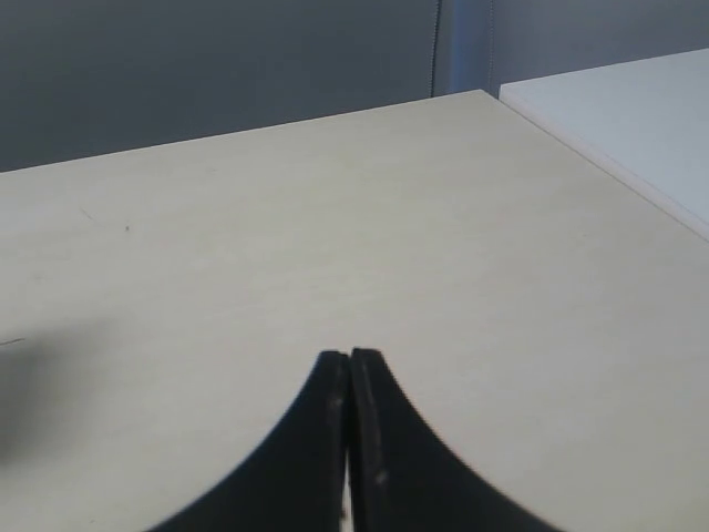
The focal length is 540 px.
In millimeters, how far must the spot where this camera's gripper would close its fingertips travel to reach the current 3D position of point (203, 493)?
206

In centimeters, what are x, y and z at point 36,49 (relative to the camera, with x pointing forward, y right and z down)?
(79.3, -45.6, -27.8)

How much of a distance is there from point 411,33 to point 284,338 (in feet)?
2.18

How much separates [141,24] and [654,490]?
0.82 meters

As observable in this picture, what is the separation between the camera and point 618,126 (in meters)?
0.58

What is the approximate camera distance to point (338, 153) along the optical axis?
1.930ft

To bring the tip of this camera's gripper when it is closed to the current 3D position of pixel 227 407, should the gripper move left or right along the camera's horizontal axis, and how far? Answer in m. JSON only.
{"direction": "left", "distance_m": 0.075}

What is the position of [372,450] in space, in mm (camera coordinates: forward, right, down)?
(78, 3, 30)

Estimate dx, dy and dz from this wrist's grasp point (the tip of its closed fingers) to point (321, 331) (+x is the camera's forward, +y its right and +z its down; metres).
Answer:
(0.254, -0.021, 0.029)

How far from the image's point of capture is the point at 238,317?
1.286 feet

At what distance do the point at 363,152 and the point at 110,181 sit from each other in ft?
0.88

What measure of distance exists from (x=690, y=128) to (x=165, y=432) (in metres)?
0.56

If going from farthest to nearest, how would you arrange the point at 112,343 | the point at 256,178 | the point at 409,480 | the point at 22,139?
1. the point at 22,139
2. the point at 256,178
3. the point at 112,343
4. the point at 409,480

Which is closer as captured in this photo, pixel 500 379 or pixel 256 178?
pixel 500 379

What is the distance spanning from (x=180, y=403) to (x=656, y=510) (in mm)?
262

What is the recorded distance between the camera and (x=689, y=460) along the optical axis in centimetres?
28.2

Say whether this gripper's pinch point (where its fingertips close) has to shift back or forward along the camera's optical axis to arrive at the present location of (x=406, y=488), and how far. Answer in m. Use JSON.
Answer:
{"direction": "back", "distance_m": 0.052}

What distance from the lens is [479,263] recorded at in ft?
1.39

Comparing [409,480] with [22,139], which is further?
[22,139]

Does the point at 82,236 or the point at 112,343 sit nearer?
the point at 112,343

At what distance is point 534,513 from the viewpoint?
0.27 metres

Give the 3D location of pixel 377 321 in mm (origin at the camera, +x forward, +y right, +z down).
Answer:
(378, 17, 55)

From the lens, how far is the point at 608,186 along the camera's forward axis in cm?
49.9

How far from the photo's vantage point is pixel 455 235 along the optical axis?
0.45 metres

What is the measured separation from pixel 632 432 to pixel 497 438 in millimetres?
72

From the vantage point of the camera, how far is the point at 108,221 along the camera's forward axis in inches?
20.04

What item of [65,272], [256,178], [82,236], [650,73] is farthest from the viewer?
[650,73]
